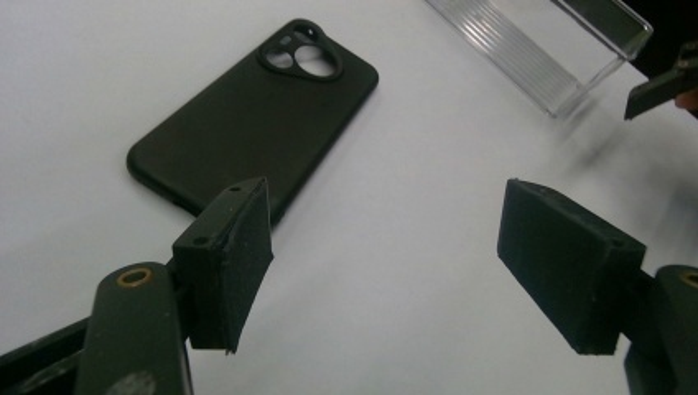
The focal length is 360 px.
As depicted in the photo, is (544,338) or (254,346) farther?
(544,338)

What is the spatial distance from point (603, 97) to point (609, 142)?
0.230ft

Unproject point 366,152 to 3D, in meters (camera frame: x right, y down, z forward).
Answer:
(0.011, -0.030, 0.232)

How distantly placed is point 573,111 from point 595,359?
237 mm

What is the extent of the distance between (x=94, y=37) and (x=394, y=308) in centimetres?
22.7

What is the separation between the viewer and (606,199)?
0.298 m

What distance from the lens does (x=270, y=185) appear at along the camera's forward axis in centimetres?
18.6

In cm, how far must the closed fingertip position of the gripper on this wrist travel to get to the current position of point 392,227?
10.2

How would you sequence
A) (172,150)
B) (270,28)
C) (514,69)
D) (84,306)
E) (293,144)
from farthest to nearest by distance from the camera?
(514,69) → (270,28) → (293,144) → (172,150) → (84,306)

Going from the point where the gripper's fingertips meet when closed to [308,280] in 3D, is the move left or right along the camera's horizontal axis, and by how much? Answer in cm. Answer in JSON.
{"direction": "left", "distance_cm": 3.0}

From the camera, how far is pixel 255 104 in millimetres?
207

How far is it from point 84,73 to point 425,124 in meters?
0.212

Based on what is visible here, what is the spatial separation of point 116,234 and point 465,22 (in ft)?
1.156

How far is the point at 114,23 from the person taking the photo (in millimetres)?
212

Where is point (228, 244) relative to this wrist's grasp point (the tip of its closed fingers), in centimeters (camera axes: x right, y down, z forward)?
(-3.5, 0.8, -3.8)

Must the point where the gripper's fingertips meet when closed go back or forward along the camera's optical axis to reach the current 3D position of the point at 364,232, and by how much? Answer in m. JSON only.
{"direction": "forward", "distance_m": 0.091}

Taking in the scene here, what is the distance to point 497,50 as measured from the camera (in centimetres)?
35.1

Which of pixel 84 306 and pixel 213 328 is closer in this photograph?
pixel 213 328

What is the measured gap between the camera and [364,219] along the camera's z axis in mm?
207

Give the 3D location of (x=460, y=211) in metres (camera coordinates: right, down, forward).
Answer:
(0.073, 0.009, 0.236)

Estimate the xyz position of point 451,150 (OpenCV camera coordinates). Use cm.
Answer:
(7.5, -3.4, 26.1)

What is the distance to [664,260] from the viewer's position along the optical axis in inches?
11.24

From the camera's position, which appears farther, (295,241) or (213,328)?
(295,241)

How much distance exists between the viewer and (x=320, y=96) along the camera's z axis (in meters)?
0.227

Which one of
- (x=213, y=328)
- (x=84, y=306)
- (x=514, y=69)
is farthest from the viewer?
(x=514, y=69)

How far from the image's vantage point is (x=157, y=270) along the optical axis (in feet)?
0.231

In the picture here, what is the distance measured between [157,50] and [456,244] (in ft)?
0.712
